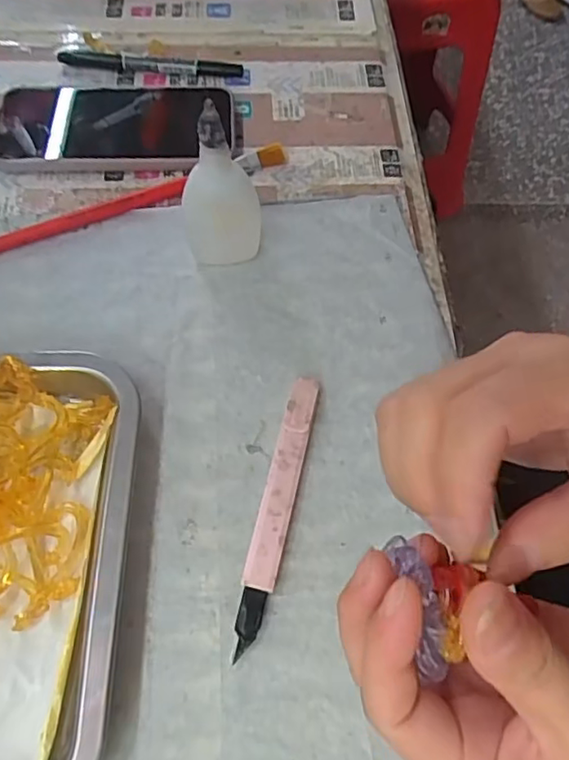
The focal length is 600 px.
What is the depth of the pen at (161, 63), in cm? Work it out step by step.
Edges: (56, 56), (243, 75)
Actual size across the view ≈ 14.2 cm
Apparent size = √((243 - 56)² + (75 - 56)²) = 188 px
Depth = focal length × actual size / apparent size = 600 × 14.2 / 188 = 45.3 cm
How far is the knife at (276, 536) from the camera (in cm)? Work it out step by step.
Edges: (308, 377), (238, 659)
Actual size across the view ≈ 14.2 cm
Apparent size = √((308 - 238)² + (659 - 377)²) = 291 px
Depth = focal length × actual size / apparent size = 600 × 14.2 / 291 = 29.3 cm
